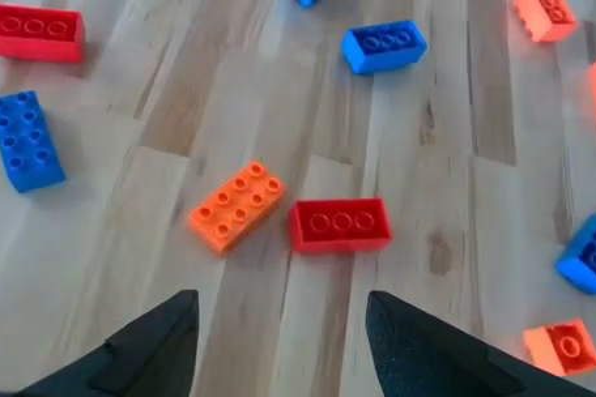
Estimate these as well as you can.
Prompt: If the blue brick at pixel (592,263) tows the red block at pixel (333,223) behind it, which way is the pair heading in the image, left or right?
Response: right

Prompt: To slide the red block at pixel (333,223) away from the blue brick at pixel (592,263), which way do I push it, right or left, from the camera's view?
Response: left

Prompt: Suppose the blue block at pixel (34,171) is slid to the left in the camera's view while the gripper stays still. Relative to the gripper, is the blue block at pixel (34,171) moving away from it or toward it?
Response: away from it

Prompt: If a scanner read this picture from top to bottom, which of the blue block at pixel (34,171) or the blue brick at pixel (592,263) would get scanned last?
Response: the blue brick

